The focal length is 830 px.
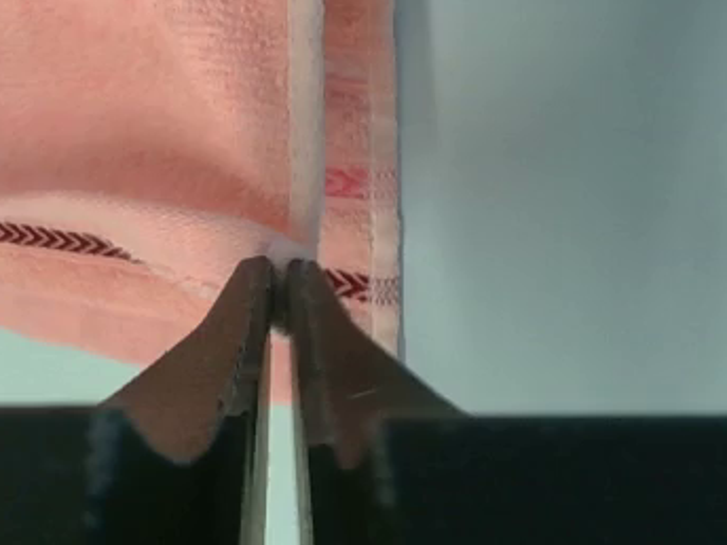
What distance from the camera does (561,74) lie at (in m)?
0.189

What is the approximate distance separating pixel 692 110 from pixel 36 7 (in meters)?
0.176

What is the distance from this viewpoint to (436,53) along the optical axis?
0.653 ft

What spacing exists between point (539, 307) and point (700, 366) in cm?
3.7

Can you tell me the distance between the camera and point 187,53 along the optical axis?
20.4 cm

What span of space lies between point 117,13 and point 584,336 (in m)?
0.147

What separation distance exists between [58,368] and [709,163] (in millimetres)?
216

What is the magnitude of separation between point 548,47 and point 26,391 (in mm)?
217

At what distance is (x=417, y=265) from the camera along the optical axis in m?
0.218

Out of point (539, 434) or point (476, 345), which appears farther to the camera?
point (476, 345)

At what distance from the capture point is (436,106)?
7.97 inches

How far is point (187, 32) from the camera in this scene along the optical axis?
0.666ft

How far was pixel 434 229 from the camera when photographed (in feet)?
0.700

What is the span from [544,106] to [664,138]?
2.7 centimetres

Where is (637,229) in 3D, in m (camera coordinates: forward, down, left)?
(0.194, -0.010, -0.062)

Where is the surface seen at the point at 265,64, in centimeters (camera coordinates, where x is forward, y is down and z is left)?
(19.5, -5.0, 2.4)

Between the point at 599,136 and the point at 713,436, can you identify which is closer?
the point at 713,436

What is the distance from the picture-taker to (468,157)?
0.204m

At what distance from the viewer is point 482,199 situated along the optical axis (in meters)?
0.206

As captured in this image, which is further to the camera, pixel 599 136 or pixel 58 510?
pixel 599 136

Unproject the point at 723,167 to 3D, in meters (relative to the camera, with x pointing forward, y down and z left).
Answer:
(0.182, -0.023, -0.077)
